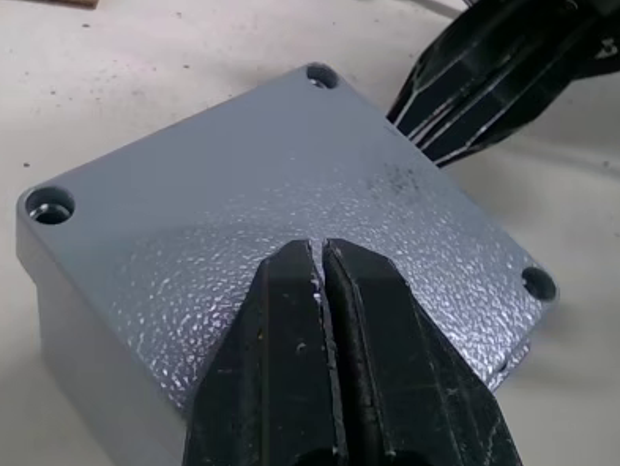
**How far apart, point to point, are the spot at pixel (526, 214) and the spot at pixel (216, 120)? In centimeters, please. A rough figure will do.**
13 cm.

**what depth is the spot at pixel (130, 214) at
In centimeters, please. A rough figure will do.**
10 cm.

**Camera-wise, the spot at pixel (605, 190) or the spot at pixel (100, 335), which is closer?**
The spot at pixel (100, 335).

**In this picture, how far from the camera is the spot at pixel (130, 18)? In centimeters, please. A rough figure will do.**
20 cm.

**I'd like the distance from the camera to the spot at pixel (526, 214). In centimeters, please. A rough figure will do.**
21 cm.

